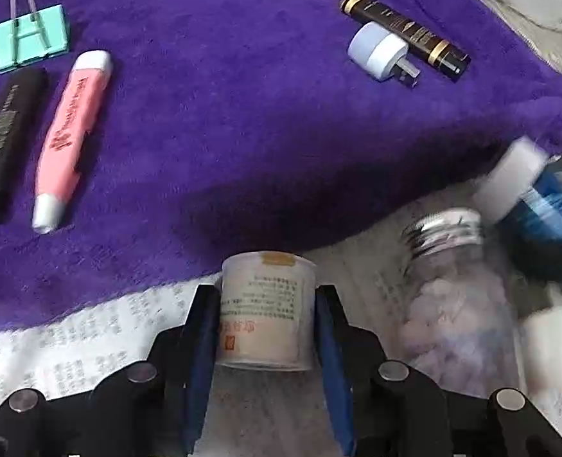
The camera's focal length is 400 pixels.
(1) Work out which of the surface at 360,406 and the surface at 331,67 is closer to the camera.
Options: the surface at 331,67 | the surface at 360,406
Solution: the surface at 360,406
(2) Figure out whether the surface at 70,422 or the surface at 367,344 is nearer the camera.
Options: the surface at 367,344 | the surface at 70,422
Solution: the surface at 70,422
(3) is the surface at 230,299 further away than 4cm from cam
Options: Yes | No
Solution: Yes
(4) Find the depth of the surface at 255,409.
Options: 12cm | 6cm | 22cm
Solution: 12cm
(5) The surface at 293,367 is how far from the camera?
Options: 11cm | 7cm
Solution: 11cm
